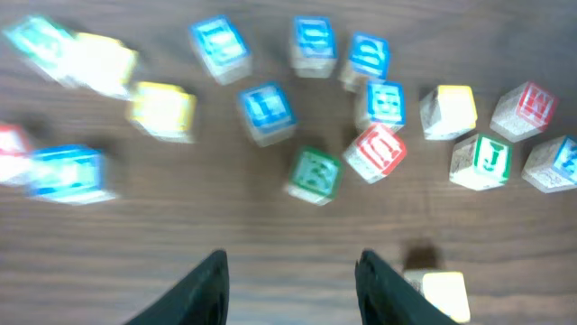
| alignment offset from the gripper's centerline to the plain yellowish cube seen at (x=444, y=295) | 103 millimeters to the right; 93 millimeters down. |
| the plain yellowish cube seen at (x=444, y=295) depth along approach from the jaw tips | 65 millimeters. |
